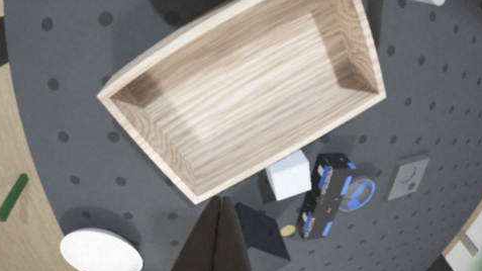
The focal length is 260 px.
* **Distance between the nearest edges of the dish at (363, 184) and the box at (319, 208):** 0.6 cm
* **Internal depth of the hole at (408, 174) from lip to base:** 0.3 cm
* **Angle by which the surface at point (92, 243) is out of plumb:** 90°
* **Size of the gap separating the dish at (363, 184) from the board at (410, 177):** 5.0 cm
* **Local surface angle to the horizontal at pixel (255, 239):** 90°
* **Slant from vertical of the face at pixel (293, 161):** 1°
